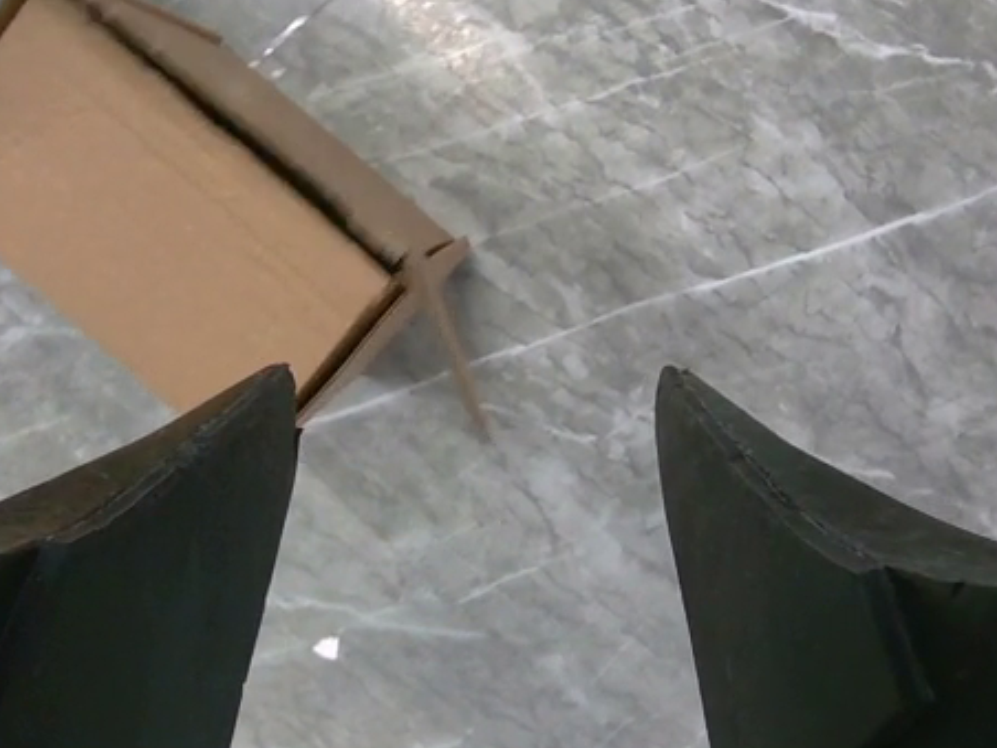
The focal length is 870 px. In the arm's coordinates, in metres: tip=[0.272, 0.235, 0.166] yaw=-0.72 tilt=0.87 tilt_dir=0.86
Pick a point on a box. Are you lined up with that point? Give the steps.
Box: pixel (106, 148)
Where the gripper would land if it went straight down: (501, 331)
Error right in the picture: about -0.087 m
Error up in the picture: about 0.049 m
Picture right, in the arm's axes = (cos(yaw), sin(yaw)) = (cos(-0.72), sin(-0.72)) = (0.752, -0.659)
Picture up, in the arm's axes = (-sin(yaw), cos(yaw)) = (0.659, 0.752)
Move = error right * picture right + error up * picture up = -0.087 * (0.752, -0.659) + 0.049 * (0.659, 0.752) = (-0.033, 0.094) m
New position = tip + move = (0.272, 0.235) + (-0.033, 0.094) = (0.239, 0.329) m
Distance to move = sqrt((-0.033)^2 + 0.094^2) = 0.100 m
Lined up (within 0.02 m)? 0.100 >= 0.02, so no
